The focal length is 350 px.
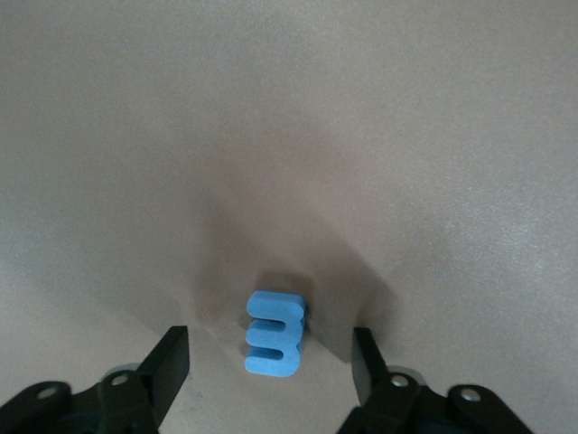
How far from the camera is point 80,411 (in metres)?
0.102

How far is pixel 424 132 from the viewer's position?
12.7cm

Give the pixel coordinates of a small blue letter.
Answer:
(275,334)

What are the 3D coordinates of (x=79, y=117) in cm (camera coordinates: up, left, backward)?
(4.2, 8.7, -14.2)

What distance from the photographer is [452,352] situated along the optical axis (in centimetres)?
14.6

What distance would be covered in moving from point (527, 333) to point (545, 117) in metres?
0.084

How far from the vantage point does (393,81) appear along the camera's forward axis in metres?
0.125

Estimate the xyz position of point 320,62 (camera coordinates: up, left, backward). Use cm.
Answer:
(5.7, -1.0, -12.6)

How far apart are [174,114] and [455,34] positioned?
0.347 ft

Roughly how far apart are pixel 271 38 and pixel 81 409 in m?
0.136

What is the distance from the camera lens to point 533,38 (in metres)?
0.116

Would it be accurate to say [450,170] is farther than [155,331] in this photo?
No

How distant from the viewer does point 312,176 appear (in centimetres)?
13.6

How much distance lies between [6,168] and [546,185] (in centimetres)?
21.9

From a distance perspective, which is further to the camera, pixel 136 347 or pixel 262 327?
pixel 136 347

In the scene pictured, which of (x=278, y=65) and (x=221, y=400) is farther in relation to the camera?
(x=221, y=400)

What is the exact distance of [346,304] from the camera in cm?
14.7

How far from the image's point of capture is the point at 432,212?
13.4 cm
